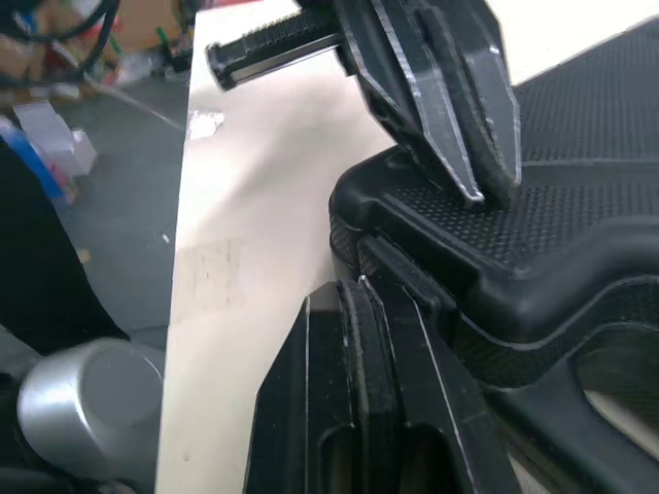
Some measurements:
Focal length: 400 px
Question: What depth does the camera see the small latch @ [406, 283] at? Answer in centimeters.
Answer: 8.7 centimeters

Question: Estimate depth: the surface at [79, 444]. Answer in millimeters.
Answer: 253 millimeters

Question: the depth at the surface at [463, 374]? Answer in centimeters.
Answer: 6.4 centimeters

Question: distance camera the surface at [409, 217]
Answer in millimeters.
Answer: 93 millimeters

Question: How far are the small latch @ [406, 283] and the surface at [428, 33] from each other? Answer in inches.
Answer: 2.5 inches

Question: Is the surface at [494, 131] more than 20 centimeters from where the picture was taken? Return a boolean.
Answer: False

